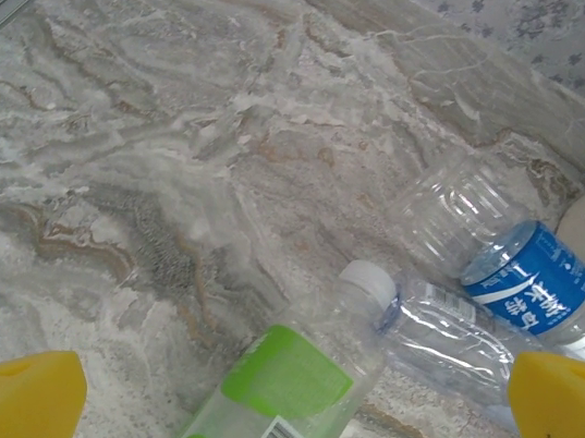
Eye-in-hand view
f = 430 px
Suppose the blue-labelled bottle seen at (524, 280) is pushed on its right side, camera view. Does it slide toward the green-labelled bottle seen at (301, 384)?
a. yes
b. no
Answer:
a
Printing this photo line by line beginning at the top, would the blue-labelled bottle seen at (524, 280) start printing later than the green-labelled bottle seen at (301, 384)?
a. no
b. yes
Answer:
a
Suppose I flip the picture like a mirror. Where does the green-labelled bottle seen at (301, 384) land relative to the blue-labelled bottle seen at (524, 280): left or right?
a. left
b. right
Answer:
b
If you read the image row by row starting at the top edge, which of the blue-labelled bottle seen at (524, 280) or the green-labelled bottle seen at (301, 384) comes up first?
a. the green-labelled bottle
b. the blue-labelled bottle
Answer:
b
